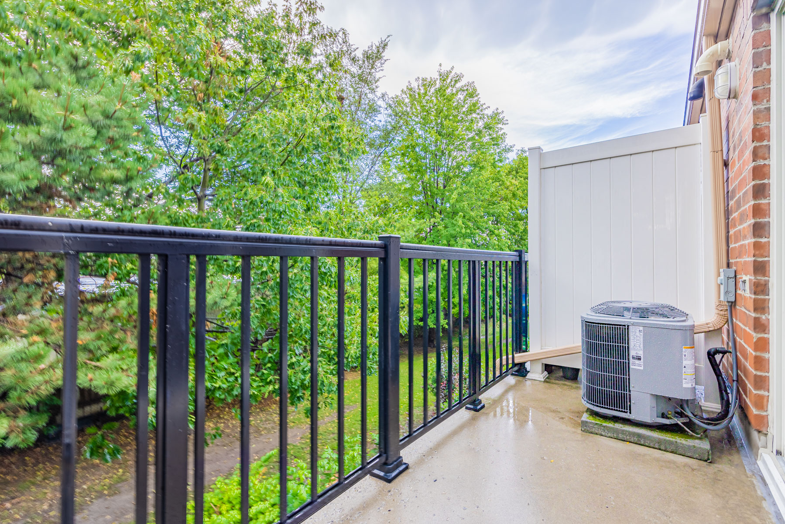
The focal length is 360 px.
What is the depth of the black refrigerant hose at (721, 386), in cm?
178.5
